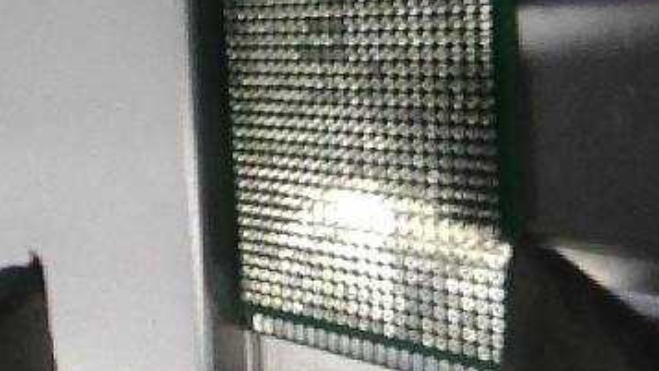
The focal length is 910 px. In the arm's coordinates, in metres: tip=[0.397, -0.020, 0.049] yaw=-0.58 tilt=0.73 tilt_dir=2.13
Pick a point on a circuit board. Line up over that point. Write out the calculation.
Circuit board: at (371, 43)
Going straight down, the gripper lands at: (439, 254)
Error right in the picture ≈ -0.012 m
Error up in the picture ≈ 0.034 m
Picture right, in the arm's axes = (cos(yaw), sin(yaw)) = (cos(-0.58), sin(-0.58)) = (0.836, -0.548)
Picture up, in the arm's axes = (-sin(yaw), cos(yaw)) = (0.548, 0.836)
Move = error right × picture right + error up × picture up = -0.012 × (0.836, -0.548) + 0.034 × (0.548, 0.836) = (0.009, 0.035) m
Target = tip + move = (0.397, -0.020) + (0.009, 0.035) = (0.406, 0.015) m
Distance to move = √(0.009² + 0.035²) = 0.036 m
Already lined up (within 0.02 m)? 0.036 ≥ 0.02, so no
